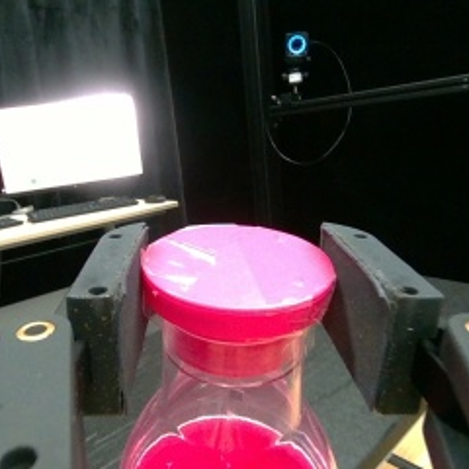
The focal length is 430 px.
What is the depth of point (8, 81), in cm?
189.7
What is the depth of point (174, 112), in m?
1.35
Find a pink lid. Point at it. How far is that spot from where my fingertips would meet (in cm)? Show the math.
Where the fingertips would meet: pixel (227, 263), depth ≈ 11.4 cm
Pink lid: pixel (239, 280), depth ≈ 8.2 cm
Forward = object depth - fingertip depth = 8.2 - 11.4 = -3.2 cm
Right of the fingertips ≈ 0.0 cm
Down from the fingertips ≈ 0.1 cm
Total distance = √(forward² + right² + down²) = √((-3.2)² + 0.0² + 0.1²) = 3.2 cm
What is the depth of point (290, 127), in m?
1.50
